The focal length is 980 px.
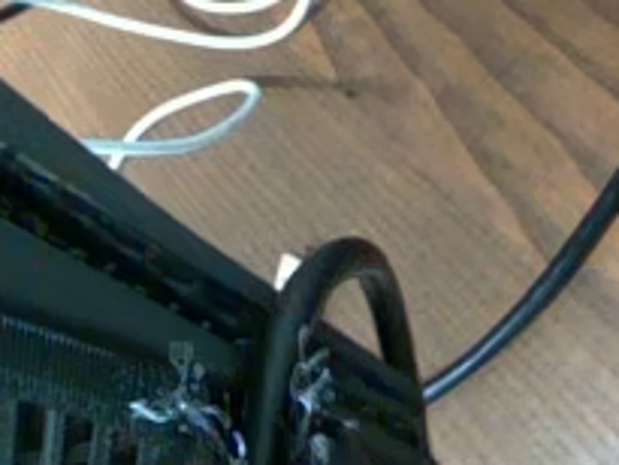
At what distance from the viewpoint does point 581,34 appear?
21.1cm

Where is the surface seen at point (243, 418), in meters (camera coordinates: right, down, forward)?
(-0.006, 0.017, 0.094)

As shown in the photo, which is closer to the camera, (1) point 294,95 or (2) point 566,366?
(2) point 566,366

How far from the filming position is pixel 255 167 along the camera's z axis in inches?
10.93

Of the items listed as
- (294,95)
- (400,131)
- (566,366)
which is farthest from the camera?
(294,95)

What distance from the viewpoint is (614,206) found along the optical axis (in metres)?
0.203

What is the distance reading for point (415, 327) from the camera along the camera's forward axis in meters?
0.237

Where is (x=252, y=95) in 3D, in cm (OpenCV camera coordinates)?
(-1.7, -4.0, 27.9)

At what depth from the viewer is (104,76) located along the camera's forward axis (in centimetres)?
33.1

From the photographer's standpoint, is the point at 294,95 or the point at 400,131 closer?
the point at 400,131

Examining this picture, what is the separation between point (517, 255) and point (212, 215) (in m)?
0.102

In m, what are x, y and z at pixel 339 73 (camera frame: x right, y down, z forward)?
(0.008, -0.042, 0.257)

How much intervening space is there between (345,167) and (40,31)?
0.166 metres

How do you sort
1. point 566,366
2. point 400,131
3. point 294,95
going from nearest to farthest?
point 566,366 → point 400,131 → point 294,95

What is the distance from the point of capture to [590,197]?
20.8 cm

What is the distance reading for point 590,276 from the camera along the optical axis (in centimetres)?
20.8

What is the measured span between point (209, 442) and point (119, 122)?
9.76 inches

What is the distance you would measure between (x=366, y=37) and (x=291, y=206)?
0.164 feet

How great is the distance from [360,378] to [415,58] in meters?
0.143

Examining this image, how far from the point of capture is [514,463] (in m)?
0.219

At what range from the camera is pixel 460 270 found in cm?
23.0

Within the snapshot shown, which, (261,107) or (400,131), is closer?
(400,131)

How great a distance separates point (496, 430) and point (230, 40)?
0.436 feet
